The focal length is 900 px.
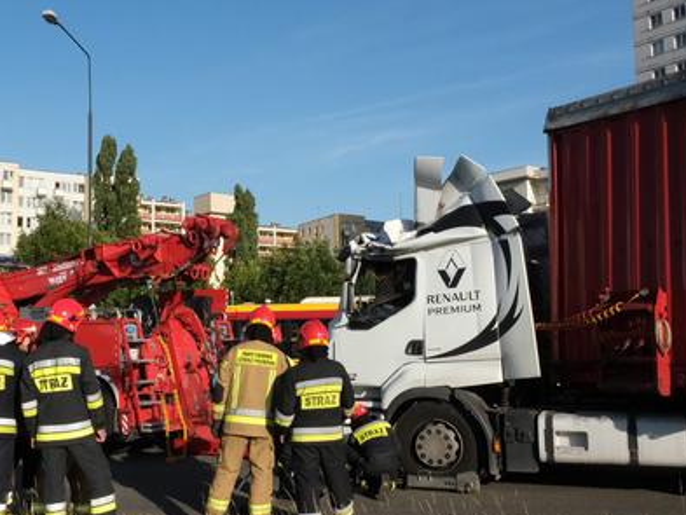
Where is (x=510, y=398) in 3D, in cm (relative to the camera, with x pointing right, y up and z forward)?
(166, -141, 892)

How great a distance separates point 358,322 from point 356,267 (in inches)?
23.2

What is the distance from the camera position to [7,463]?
661 centimetres

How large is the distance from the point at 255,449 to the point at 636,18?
80.7 metres

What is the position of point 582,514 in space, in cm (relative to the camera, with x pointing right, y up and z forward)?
(204, -219, 767)

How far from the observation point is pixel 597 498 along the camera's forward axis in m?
8.40

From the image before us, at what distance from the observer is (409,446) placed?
8770mm

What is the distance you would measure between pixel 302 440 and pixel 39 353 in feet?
6.56

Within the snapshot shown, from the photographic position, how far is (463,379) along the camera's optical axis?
879 cm

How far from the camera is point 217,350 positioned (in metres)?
12.1

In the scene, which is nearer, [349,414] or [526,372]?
[349,414]

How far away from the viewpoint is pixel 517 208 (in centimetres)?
968

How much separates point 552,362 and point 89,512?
4554 mm

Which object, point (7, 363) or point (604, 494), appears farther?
point (604, 494)

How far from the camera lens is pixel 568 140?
8.75 meters

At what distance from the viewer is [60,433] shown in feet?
20.7

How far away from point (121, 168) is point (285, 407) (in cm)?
4040

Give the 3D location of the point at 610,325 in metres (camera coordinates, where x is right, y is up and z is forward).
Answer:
(2.44, -0.62, 8.23)

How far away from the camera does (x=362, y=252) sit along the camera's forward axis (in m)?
9.52

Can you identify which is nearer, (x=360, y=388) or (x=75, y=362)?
(x=75, y=362)

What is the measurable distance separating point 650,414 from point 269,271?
1133 inches
